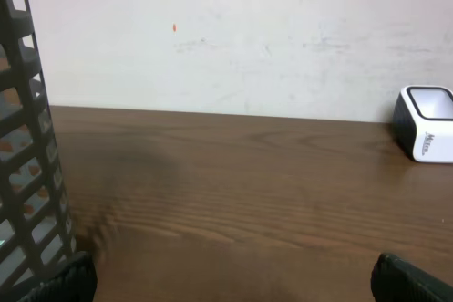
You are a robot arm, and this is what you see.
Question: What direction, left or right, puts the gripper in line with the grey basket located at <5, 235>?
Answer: From the hand's current position, the grey basket located at <5, 235> is to the left.

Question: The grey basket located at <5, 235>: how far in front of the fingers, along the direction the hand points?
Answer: The axial distance from the jaws to the grey basket located at <5, 235> is 7.1 cm.

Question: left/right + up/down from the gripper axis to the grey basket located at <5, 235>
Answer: The alignment correction needed for the grey basket located at <5, 235> in gripper coordinates is 13.7 cm left and 4.6 cm down.

